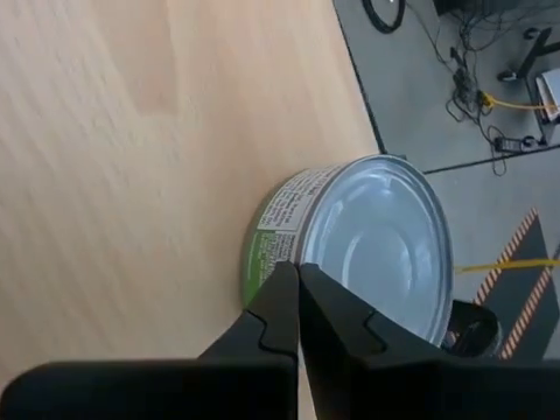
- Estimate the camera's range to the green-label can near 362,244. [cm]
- 13.8 cm
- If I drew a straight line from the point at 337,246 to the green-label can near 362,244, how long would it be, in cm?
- 1.2 cm
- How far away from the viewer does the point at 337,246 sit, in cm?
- 13.1 cm
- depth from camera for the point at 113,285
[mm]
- 105 mm
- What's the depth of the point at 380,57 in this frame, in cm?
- 162.3 cm
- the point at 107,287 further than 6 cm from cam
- yes
